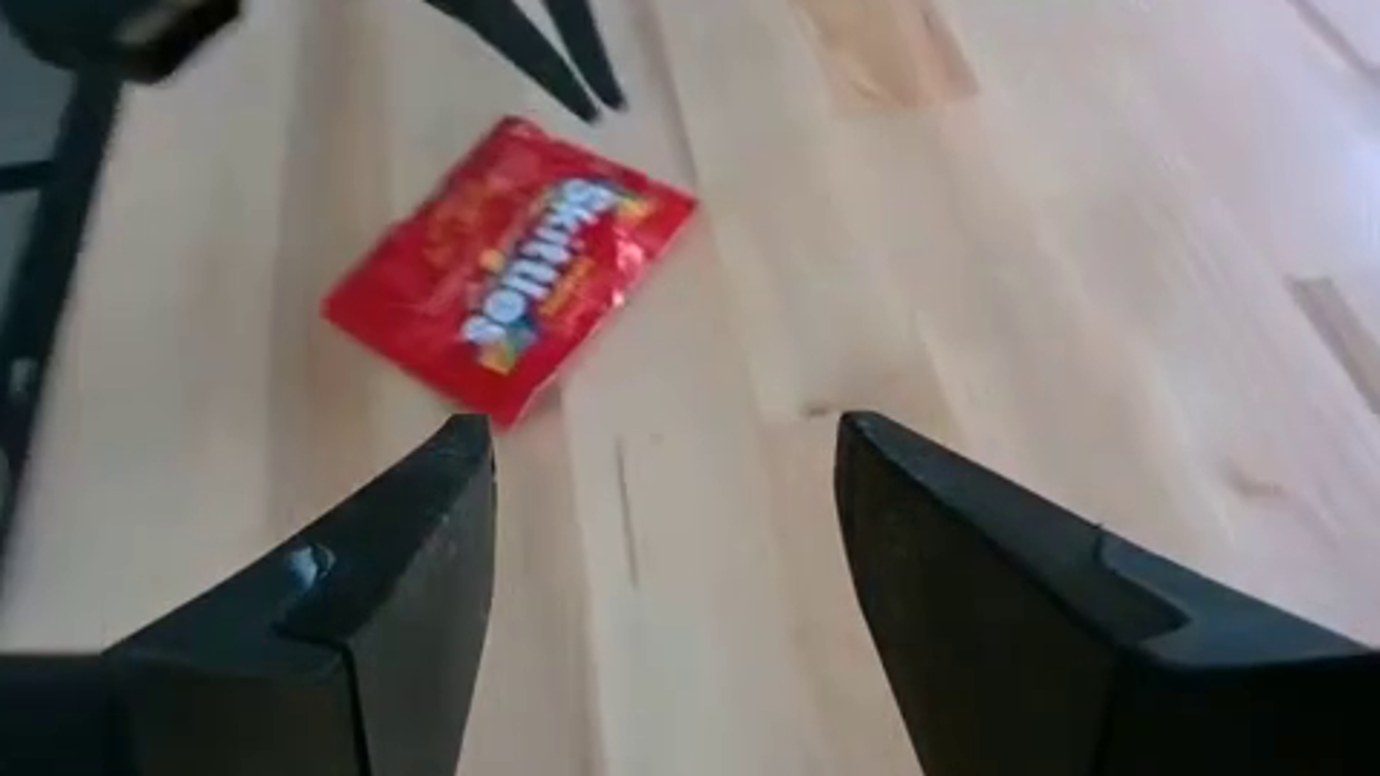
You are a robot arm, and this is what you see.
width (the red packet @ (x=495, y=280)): 3.1 in.
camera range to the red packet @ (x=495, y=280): 9.9 in.
